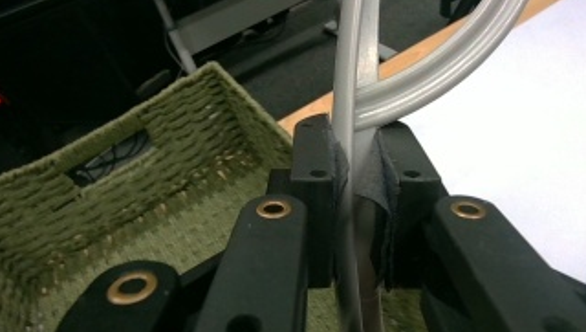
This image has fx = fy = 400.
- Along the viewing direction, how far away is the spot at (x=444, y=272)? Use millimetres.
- 76 millimetres.
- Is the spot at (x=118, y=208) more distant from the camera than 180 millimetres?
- Yes.
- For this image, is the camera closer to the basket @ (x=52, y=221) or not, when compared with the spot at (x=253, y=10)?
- Yes.
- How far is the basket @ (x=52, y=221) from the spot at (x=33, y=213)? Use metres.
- 0.016 metres.
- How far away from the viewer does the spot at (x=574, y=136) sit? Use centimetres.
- 36.7 centimetres.
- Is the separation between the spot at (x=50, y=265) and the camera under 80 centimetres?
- Yes.
